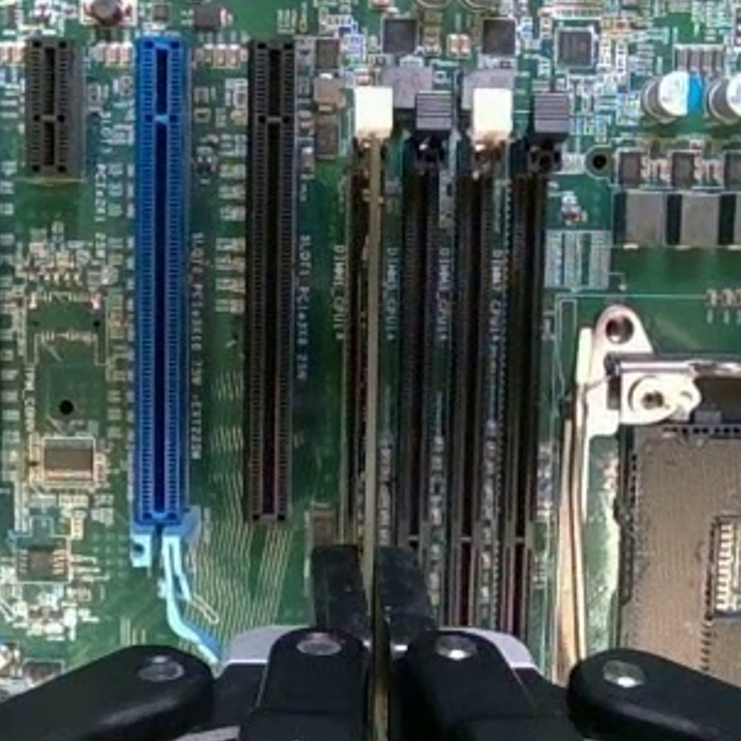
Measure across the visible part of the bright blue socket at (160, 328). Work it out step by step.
Physical size ≈ 9.1 cm
Edges: (160, 35), (160, 533)
Size in the image = 533 - 35 = 498 px
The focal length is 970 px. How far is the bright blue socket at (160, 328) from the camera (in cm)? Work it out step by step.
Distance from the camera = focal length * physical size / size in the image = 970 * 9.1 / 498 = 17.7 cm
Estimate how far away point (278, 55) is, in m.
0.177
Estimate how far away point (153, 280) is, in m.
0.179
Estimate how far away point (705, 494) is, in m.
0.188
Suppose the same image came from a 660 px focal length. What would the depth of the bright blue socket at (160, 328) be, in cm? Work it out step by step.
Distance from the camera = focal length * physical size / size in the image = 660 * 9.1 / 498 = 12.1 cm
